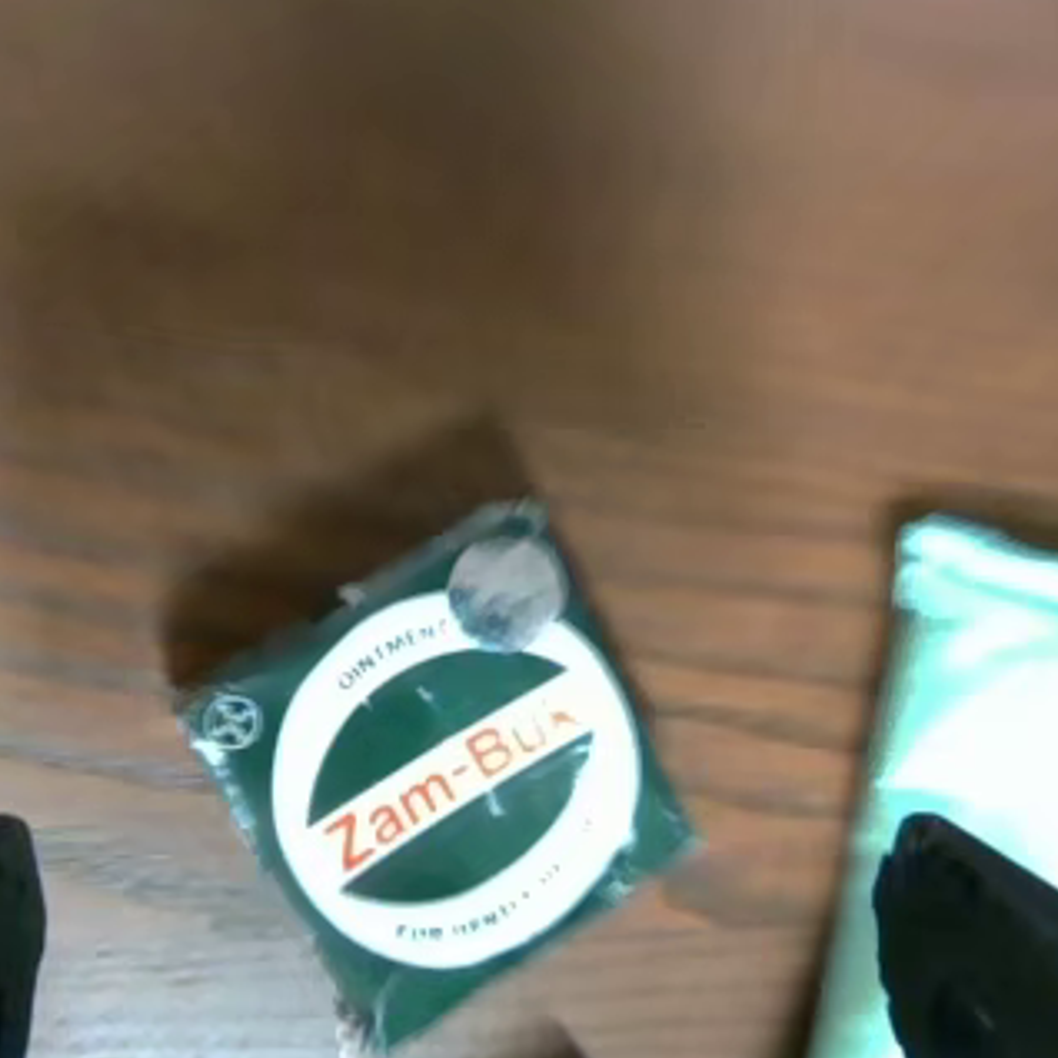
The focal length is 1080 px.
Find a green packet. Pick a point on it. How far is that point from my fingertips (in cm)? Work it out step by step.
Where the fingertips would meet: pixel (437, 880), depth ~ 9.5 cm
Green packet: pixel (417, 740), depth ~ 16.1 cm
Forward = object depth - fingertip depth = 16.1 - 9.5 = 6.6 cm
Right of the fingertips ~ -0.4 cm
Down from the fingertips ~ 0.2 cm
Straight-line distance = sqrt(forward**2 + right**2 + down**2) = sqrt(6.6**2 + (-0.4)**2 + 0.2**2) = 6.6 cm
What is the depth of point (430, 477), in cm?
18.9
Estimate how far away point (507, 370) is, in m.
0.194
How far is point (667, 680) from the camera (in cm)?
20.1
